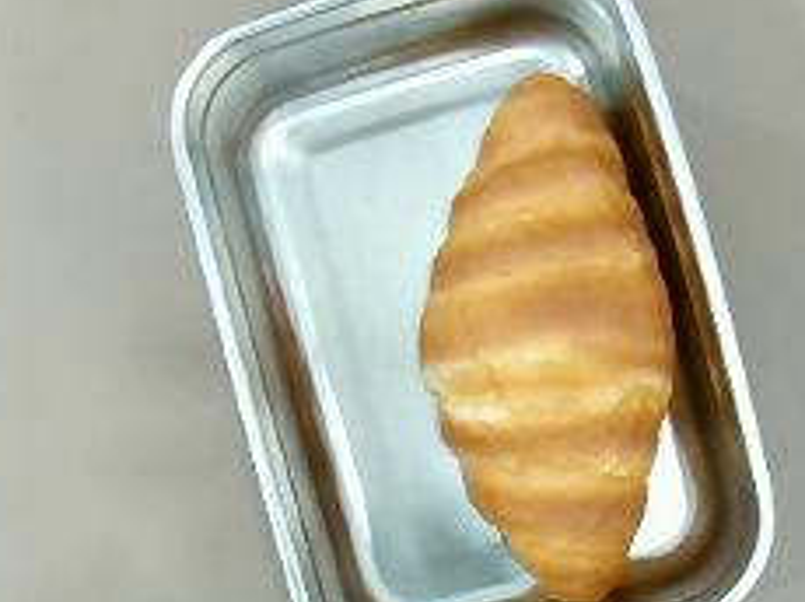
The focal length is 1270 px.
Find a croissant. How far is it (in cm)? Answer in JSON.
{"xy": [547, 337], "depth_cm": 32.2}
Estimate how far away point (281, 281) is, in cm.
37.2
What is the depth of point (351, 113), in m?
0.370
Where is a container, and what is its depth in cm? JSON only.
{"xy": [327, 124], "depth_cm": 37.2}
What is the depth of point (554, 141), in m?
0.328
